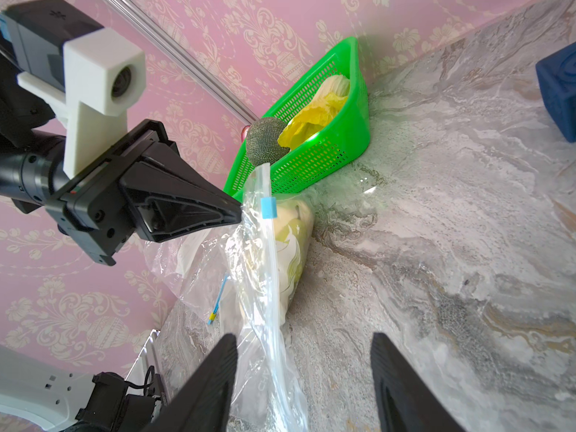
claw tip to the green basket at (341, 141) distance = 13.2 in
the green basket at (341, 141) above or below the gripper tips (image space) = above
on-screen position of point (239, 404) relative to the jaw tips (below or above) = below
